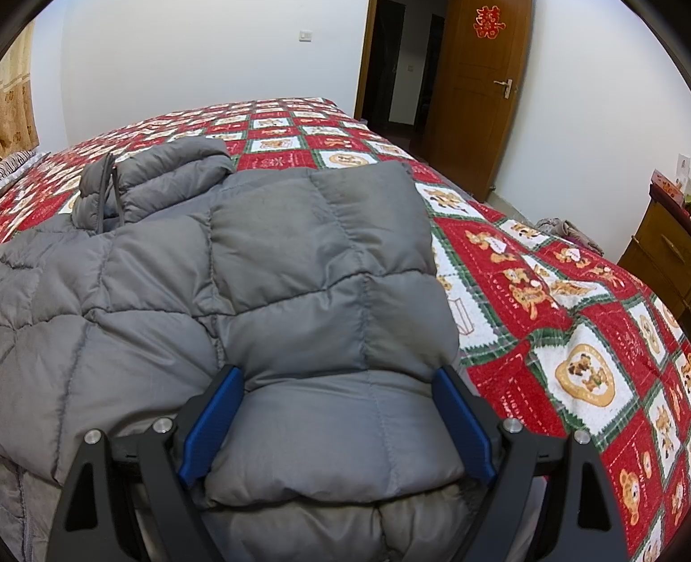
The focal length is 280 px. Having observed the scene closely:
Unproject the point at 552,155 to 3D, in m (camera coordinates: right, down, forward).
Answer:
(1.305, -0.806, 1.229)

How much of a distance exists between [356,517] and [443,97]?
9.034ft

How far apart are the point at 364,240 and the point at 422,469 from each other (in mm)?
101

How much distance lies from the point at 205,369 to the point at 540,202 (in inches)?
77.64

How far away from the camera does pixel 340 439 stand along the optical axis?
0.08 m

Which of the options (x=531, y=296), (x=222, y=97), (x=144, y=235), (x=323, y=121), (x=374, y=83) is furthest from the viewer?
(x=374, y=83)

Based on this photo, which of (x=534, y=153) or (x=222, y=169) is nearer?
(x=222, y=169)

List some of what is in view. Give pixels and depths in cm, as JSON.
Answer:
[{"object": "grey puffer jacket", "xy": [272, 277], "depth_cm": 12.0}, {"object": "bed", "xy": [567, 304], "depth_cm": 19.3}]

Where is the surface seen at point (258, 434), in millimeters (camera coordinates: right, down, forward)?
(-30, 52, 81)

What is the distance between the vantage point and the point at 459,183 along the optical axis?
212.1 centimetres

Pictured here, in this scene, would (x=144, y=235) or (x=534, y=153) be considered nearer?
(x=144, y=235)

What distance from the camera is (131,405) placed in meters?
0.07

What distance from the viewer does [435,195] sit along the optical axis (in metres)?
0.30

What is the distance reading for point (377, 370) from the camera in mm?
107

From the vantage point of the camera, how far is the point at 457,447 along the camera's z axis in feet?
0.25

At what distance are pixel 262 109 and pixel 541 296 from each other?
0.83m

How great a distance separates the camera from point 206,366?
99 mm

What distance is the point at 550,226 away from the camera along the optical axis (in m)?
1.21
